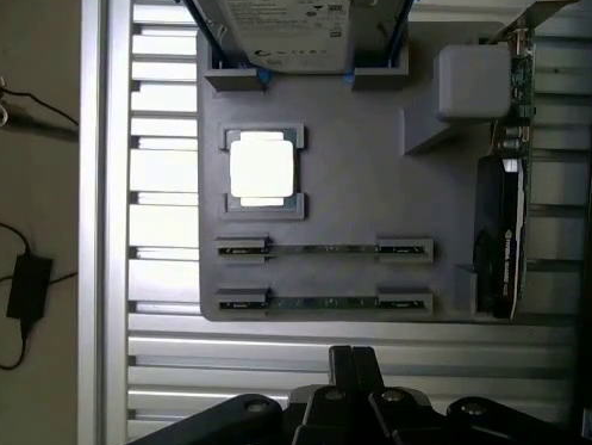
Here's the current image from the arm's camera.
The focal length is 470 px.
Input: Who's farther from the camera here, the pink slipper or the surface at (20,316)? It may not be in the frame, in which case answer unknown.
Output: unknown
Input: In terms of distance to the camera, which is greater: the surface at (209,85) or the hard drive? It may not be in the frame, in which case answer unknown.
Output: the surface at (209,85)
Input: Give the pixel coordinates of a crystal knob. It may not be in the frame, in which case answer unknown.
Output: unknown
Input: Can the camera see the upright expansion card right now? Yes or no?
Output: yes
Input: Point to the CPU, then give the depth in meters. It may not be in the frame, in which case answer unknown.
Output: (260,168), 0.315 m
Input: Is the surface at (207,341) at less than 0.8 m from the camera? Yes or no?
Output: yes
